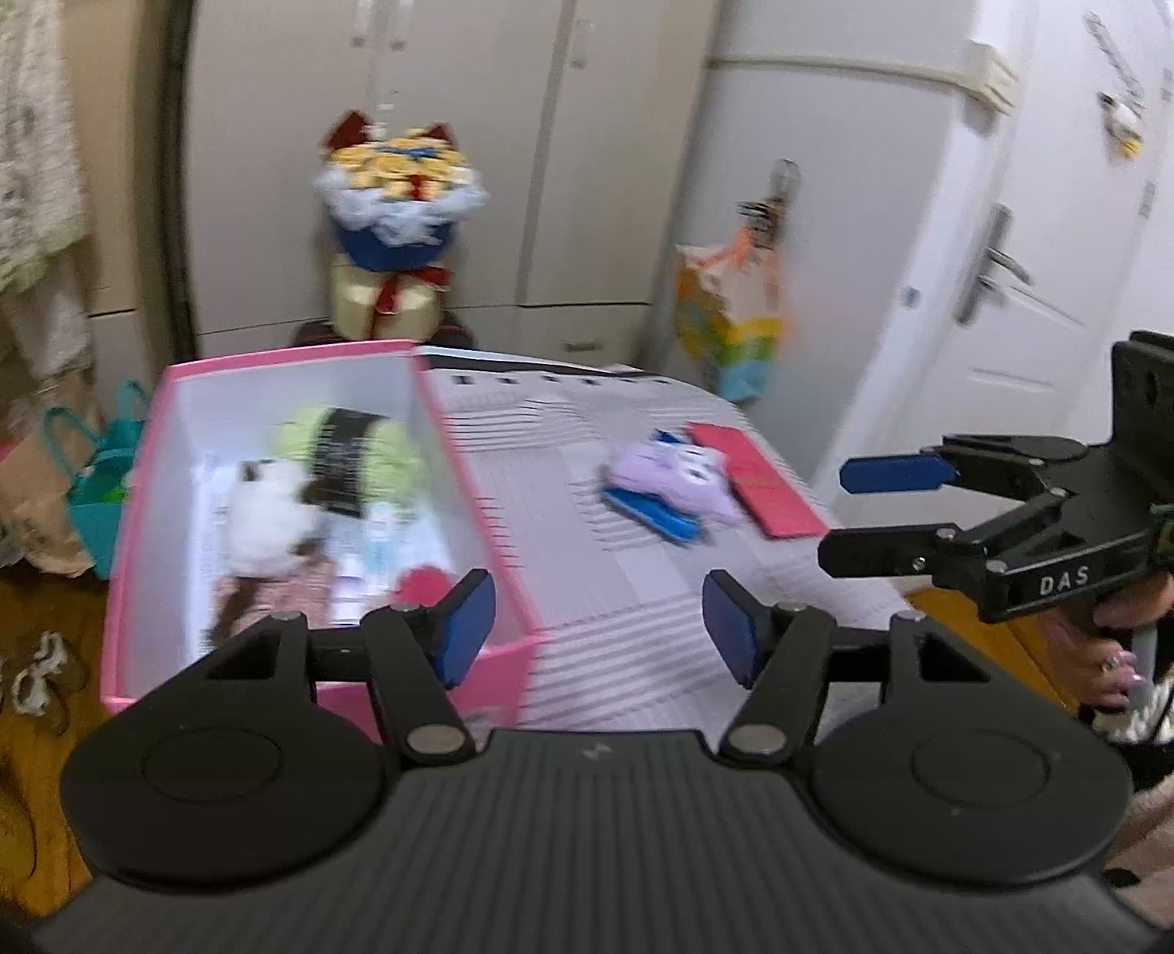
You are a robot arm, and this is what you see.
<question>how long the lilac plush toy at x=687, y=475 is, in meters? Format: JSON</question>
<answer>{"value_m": 0.097}</answer>
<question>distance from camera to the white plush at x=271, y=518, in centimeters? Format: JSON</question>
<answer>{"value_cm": 29.6}</answer>
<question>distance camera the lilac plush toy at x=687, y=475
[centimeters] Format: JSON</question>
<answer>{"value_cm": 44.1}</answer>
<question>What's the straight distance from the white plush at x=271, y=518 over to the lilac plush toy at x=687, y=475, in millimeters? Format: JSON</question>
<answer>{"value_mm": 312}</answer>
